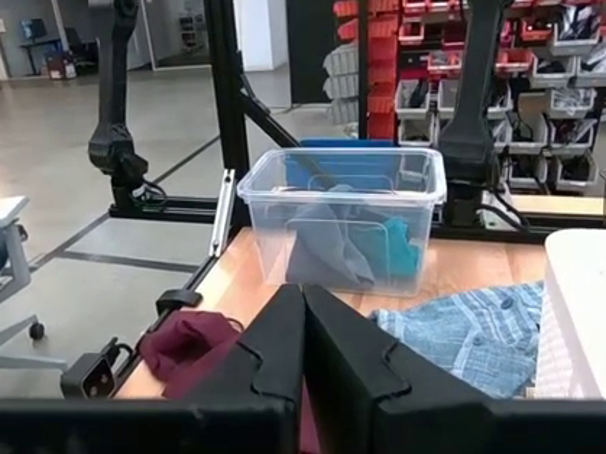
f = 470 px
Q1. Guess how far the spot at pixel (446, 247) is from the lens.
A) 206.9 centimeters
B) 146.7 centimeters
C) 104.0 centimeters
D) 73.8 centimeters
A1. D

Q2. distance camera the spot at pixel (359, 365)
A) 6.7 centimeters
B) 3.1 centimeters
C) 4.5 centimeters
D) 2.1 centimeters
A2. A

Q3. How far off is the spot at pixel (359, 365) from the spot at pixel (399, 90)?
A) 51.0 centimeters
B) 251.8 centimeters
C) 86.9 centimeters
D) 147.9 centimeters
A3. B

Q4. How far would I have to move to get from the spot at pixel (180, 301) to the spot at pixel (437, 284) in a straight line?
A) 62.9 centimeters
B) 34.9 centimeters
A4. B

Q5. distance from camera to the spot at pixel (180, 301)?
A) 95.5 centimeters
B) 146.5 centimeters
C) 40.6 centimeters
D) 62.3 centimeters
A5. D

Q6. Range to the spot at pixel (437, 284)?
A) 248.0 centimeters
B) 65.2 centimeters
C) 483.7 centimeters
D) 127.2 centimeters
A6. B

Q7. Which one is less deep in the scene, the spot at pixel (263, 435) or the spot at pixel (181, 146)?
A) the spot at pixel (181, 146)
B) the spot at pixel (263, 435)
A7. B

